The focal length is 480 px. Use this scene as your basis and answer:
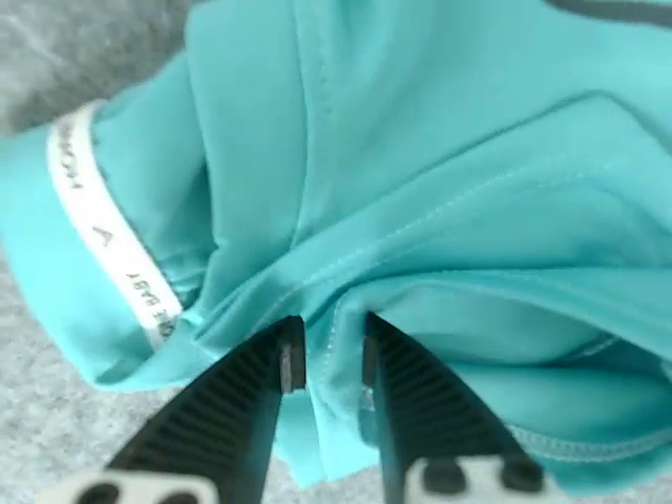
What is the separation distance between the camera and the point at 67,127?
0.121m

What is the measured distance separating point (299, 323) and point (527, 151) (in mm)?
73

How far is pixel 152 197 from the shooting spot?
123 mm

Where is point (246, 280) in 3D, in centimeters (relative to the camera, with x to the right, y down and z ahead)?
(-2.2, 0.9, 13.0)

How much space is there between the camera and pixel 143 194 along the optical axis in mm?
123

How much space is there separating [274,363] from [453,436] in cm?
4.3

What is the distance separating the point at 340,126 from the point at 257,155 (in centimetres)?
2.1

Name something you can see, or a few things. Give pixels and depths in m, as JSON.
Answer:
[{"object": "white neck tape", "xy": [106, 236], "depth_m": 0.125}]

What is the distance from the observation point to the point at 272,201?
0.123 meters

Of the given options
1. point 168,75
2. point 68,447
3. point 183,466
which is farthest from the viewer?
point 68,447

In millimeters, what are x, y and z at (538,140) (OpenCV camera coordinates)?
(52, -27, 119)

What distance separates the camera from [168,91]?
0.117 m

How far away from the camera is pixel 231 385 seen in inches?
3.99

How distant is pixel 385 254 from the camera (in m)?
0.128

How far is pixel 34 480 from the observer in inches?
7.96

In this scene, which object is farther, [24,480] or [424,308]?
[24,480]

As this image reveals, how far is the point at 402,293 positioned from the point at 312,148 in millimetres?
47

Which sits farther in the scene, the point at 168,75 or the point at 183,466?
the point at 168,75
